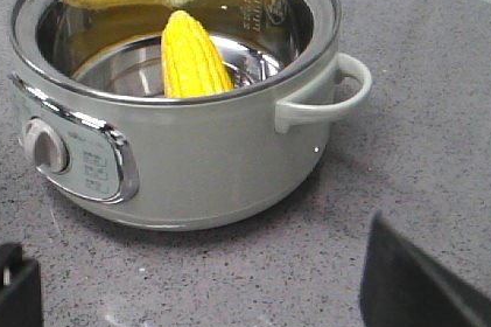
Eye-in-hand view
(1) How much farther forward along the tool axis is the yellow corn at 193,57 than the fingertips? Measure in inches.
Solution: 12.9 inches ahead.
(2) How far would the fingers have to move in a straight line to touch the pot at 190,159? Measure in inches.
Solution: The fingertips are 9.4 inches from the pot at 190,159.
